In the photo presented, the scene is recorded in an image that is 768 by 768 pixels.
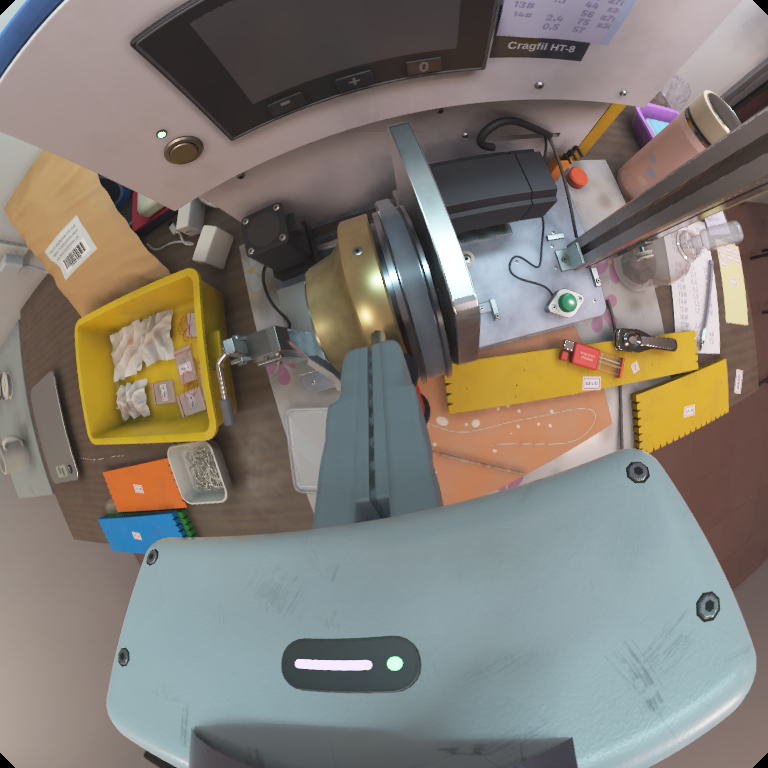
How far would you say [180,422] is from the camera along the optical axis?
341mm

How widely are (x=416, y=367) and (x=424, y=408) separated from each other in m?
0.030

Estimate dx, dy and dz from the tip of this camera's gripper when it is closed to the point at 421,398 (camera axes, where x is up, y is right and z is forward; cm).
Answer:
(-2.4, 2.1, 1.0)

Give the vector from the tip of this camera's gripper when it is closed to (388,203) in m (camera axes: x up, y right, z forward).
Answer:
(0.110, 0.006, 0.058)

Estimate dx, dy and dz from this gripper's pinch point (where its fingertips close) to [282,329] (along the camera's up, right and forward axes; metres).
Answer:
(0.022, -0.070, 0.076)

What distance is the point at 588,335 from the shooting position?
303 millimetres

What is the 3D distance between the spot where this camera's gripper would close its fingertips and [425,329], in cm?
2.5

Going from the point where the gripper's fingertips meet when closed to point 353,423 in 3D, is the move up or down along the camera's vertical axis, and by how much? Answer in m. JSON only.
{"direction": "down", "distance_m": 0.028}

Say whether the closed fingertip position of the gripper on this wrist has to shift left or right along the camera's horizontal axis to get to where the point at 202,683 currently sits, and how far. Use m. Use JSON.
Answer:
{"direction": "left", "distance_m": 0.024}

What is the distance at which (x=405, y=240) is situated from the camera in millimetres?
144

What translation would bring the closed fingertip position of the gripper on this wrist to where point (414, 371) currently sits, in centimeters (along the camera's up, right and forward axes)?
(-1.2, 1.6, -0.8)

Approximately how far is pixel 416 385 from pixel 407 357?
0.043 feet

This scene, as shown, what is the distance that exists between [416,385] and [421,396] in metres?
0.016

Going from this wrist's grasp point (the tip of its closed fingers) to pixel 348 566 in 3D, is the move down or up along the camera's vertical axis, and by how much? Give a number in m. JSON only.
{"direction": "down", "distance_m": 0.044}

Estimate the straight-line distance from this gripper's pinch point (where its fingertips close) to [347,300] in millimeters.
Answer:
30

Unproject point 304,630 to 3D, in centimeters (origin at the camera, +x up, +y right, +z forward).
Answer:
(-3.5, -1.1, 3.5)

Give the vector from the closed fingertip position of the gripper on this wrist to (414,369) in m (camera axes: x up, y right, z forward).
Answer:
(-0.011, 0.016, -0.007)

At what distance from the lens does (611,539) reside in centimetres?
3.2

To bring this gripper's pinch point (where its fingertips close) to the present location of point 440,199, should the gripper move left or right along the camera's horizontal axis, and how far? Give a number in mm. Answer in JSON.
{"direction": "right", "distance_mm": 27}

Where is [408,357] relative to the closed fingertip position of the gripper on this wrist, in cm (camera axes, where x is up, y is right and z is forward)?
(-0.6, 1.4, -0.2)
